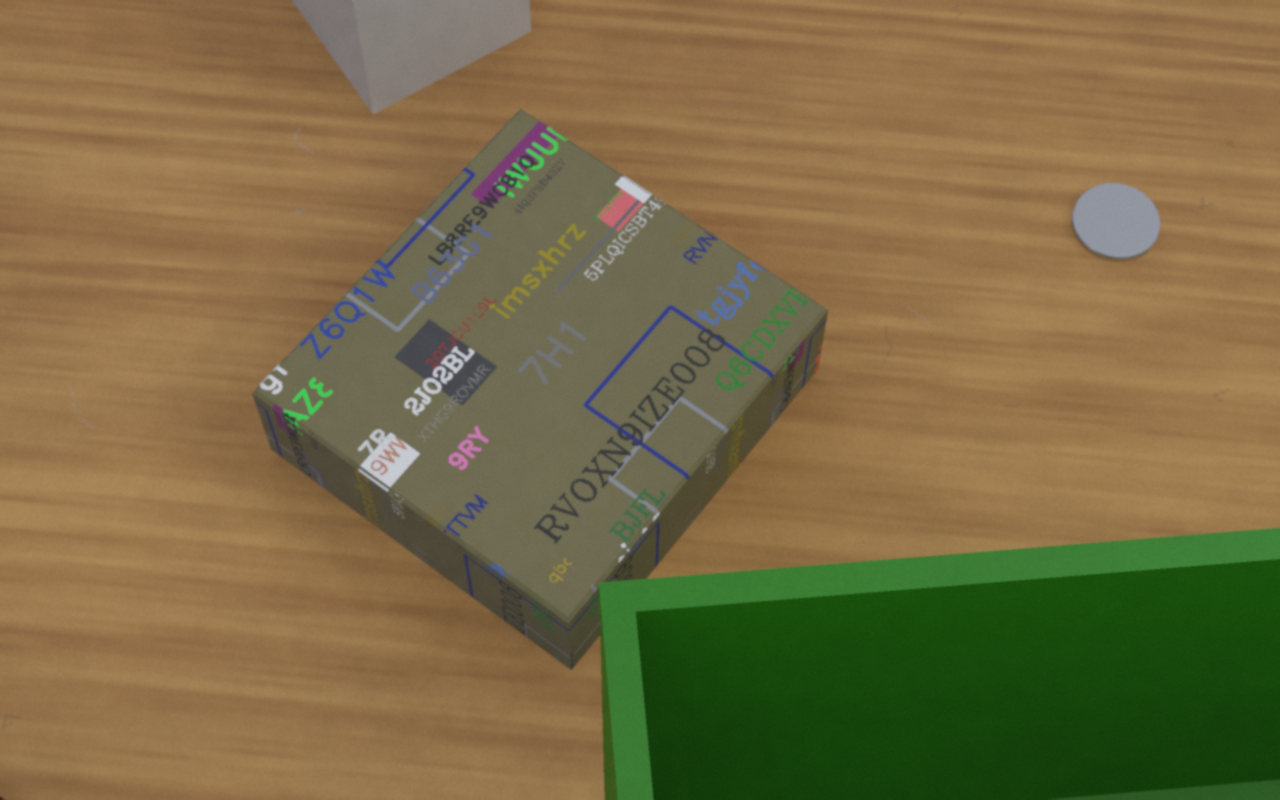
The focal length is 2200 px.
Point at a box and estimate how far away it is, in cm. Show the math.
Pixel: (542, 382)
Endpoints: (401, 544), (675, 210)
Span in the image = sqrt((675 - 401)**2 + (544 - 210)**2) = 432 px
True span ~ 8.7 cm
Depth = focal length * true span / span in the image = 2200 * 8.7 / 432 = 44.3 cm
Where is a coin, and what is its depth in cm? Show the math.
Pixel: (1115, 222)
Endpoints: (1074, 206), (1156, 238)
Span in the image = sqrt((1156 - 1074)**2 + (238 - 206)**2) = 88 px
True span ~ 1.9 cm
Depth = focal length * true span / span in the image = 2200 * 1.9 / 88 = 47.5 cm
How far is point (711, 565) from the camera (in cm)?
44.0
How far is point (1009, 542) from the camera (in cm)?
44.3
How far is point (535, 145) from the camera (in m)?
0.452
